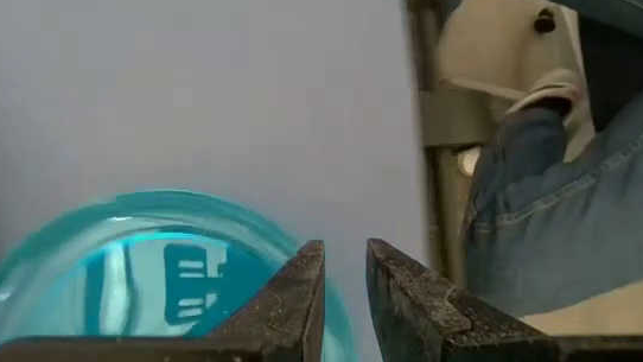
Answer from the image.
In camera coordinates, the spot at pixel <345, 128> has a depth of 17.5 cm.
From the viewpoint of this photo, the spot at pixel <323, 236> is 17.0 cm away.
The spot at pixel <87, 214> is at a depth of 15.7 cm.
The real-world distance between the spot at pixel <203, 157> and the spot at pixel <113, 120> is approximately 4.1 cm.
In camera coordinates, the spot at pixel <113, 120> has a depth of 16.1 cm.
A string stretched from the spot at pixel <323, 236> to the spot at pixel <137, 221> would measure 8.0 cm.
